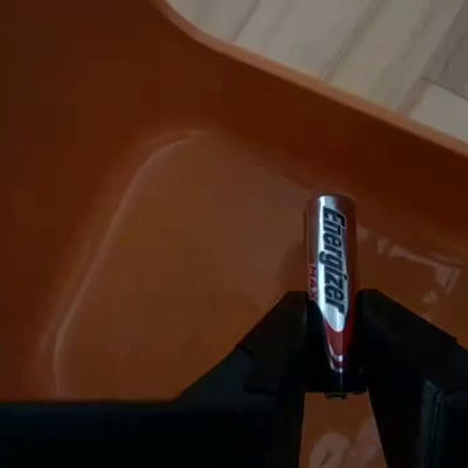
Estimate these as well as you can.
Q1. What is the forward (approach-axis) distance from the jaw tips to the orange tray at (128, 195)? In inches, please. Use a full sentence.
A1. Ignoring sideways offset, the orange tray at (128, 195) is ahead of the fingertips along the approach axis by 2.2 inches.

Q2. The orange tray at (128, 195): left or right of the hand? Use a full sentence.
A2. The orange tray at (128, 195) is positioned to the gripper's left.

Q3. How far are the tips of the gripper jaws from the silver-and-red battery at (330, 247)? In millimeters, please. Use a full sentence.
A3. From the end effector fingertips to the silver-and-red battery at (330, 247) it is 19 millimeters.

